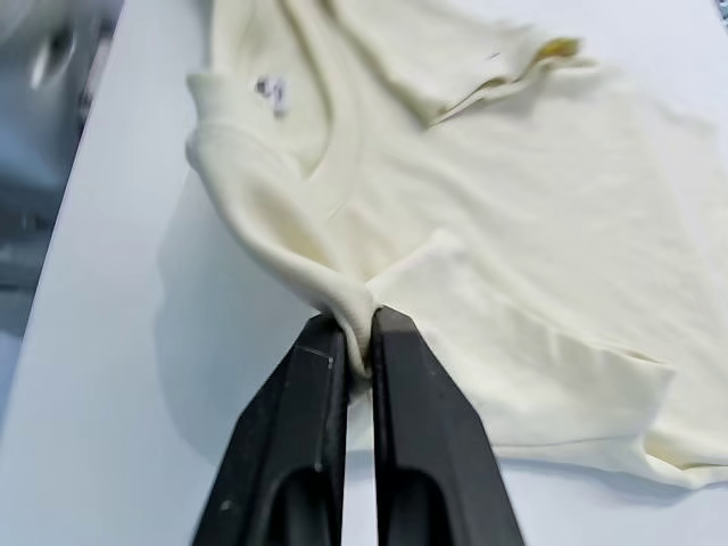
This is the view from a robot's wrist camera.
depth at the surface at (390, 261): 16.7 centimetres.
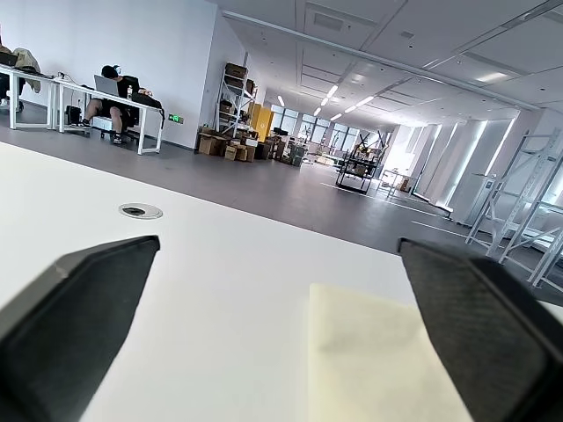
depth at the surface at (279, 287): 30.9 centimetres.
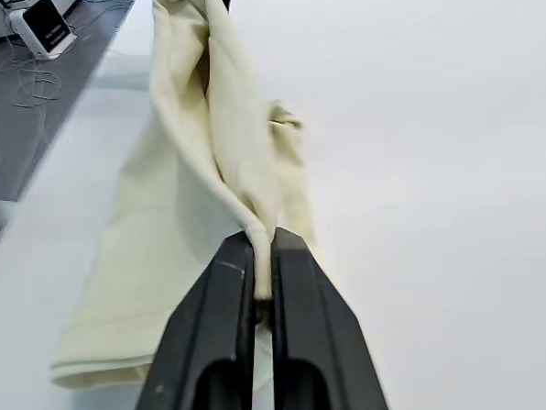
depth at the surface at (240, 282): 6.6 centimetres.
